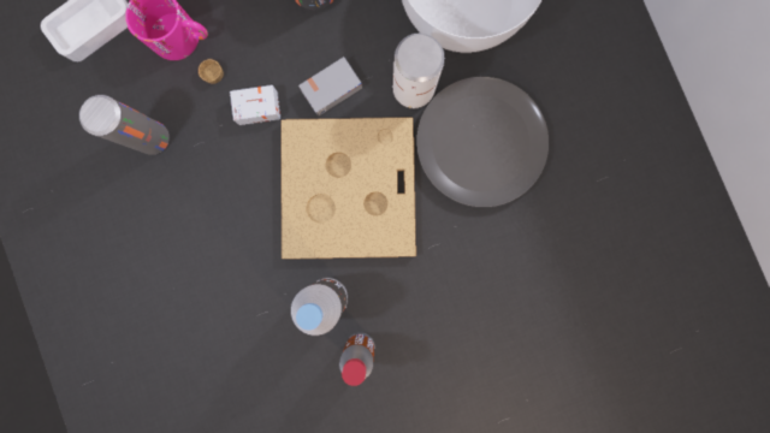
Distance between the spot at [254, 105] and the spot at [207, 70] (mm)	110
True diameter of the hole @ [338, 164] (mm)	40
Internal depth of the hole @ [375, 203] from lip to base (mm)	15
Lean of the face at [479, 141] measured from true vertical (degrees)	90
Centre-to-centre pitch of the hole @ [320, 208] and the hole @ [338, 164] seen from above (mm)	73
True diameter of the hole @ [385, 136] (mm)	25
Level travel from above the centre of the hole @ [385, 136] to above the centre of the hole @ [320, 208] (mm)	149
